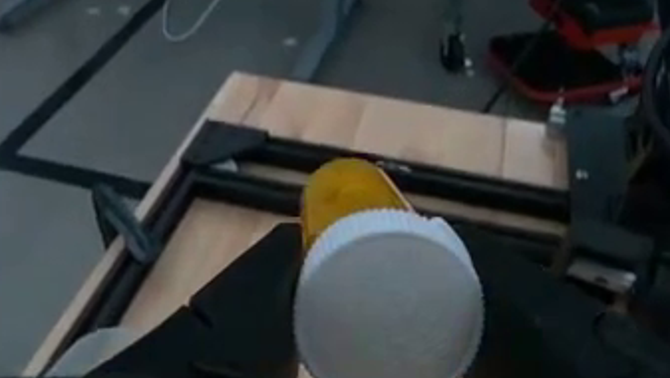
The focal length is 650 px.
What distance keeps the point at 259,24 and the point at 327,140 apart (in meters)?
1.896

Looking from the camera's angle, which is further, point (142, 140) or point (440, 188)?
point (142, 140)

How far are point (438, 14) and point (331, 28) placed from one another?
494 mm

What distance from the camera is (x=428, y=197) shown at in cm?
55.6

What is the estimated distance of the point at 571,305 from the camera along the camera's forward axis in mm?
78

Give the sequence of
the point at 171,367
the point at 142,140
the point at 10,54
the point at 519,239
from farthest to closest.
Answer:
the point at 10,54 > the point at 142,140 > the point at 519,239 > the point at 171,367

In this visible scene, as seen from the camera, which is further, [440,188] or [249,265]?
[440,188]

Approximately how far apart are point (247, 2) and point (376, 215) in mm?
2588

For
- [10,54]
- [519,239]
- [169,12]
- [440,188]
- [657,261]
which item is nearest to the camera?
[657,261]

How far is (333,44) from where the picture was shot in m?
2.222

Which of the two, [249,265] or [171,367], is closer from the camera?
[171,367]

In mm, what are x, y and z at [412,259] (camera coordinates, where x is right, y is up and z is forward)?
(10, -9, 85)

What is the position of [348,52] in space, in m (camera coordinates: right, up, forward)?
(0.047, 0.474, 2.217)

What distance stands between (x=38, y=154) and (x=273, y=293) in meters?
1.935

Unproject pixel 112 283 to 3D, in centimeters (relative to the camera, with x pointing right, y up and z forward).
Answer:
(-15.9, -6.7, 46.0)

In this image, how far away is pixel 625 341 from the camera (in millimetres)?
69

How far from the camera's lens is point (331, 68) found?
2.136 metres

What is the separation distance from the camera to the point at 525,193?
0.545 meters

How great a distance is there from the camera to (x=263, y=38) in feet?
7.617

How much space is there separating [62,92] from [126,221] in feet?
5.779

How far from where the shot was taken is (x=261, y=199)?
1.776ft

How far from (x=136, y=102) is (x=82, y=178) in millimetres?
371

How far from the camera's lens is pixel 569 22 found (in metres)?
1.962
